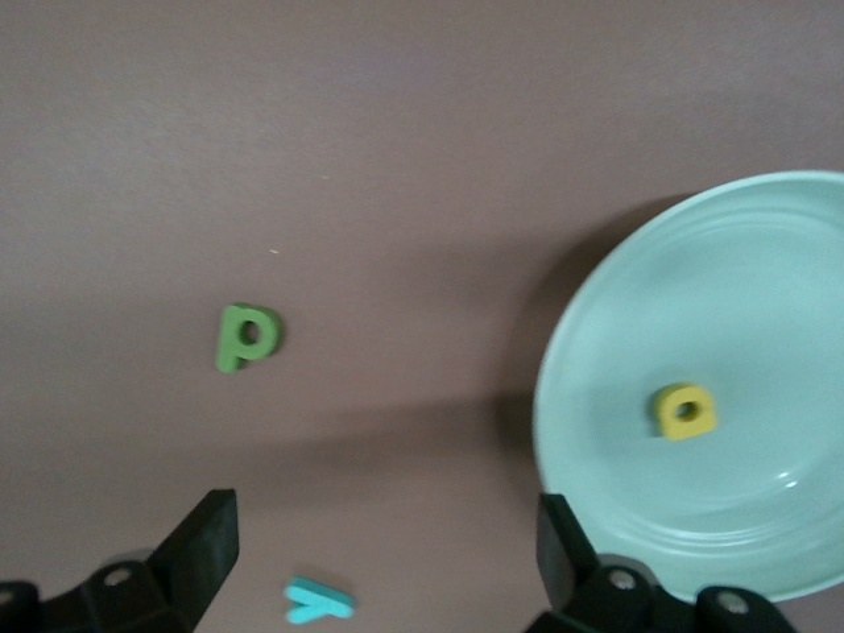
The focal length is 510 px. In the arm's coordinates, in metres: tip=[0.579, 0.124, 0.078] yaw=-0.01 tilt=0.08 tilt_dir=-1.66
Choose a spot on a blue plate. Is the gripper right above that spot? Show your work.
Blue plate: at (719, 297)
Where the gripper would land: (402, 409)
Gap right in the picture ~ 0.143 m
Gap up in the picture ~ 0.053 m
Picture right, in the arm's axes = (cos(yaw), sin(yaw)) = (cos(-0.01), sin(-0.01)) = (1.000, -0.010)
Picture up, in the arm's axes = (-sin(yaw), cos(yaw)) = (0.010, 1.000)
Move = gap right * picture right + gap up * picture up = 0.143 * (1.000, -0.010) + 0.053 * (0.010, 1.000) = (0.144, 0.052) m
Target = tip + move = (0.579, 0.124) + (0.144, 0.052) = (0.723, 0.176) m
Distance to move = sqrt(0.144**2 + 0.052**2) = 0.153 m
Lined up (within 0.02 m)? 0.153 >= 0.02, so no
